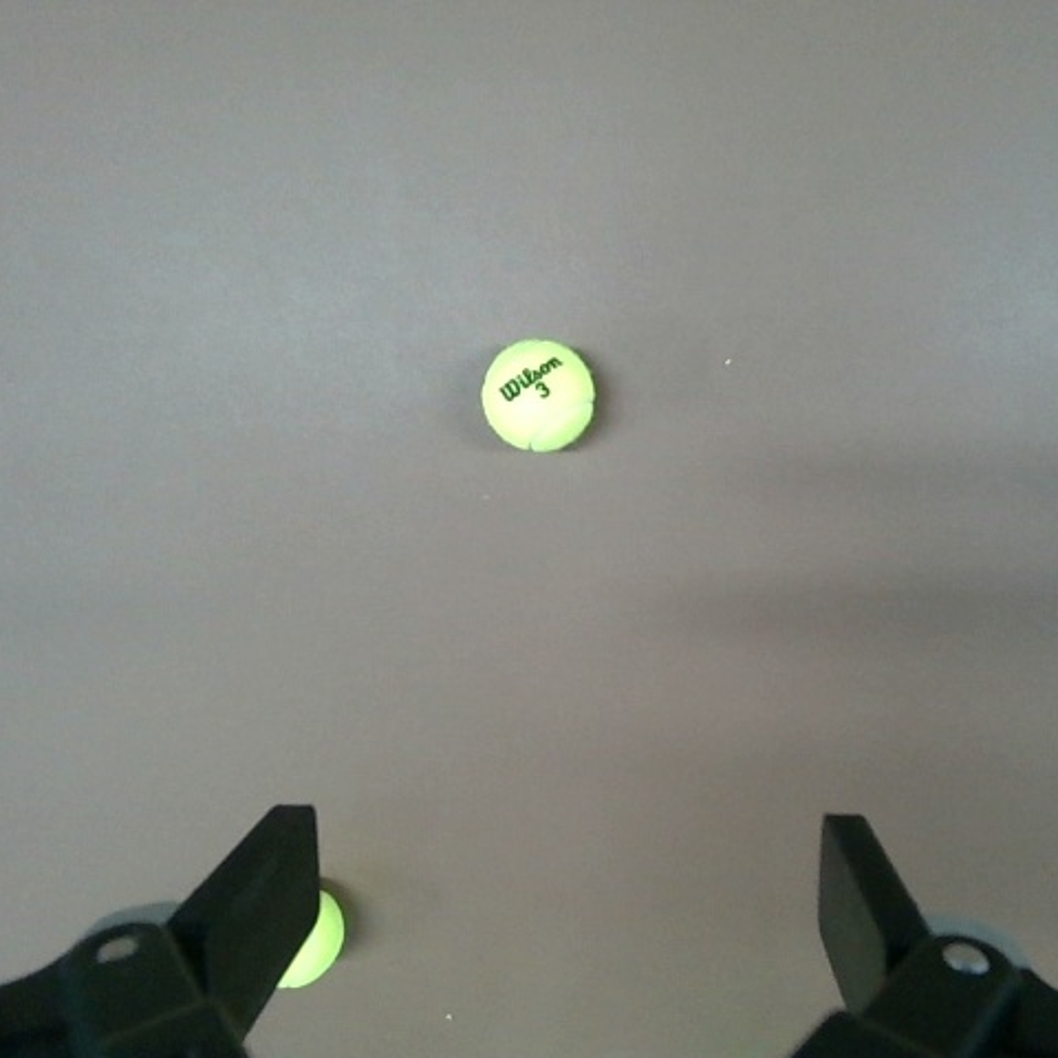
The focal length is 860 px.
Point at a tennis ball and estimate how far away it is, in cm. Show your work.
Pixel: (536, 397)
Edges: (483, 395), (594, 395)
Apparent size = 594 - 483 = 111 px
Real size ≈ 6.5 cm
Distance from the camera = focal length · real size / apparent size = 860 · 6.5 / 111 = 50.4 cm
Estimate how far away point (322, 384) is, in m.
0.561
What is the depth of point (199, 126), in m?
0.535
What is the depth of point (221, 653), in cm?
59.4
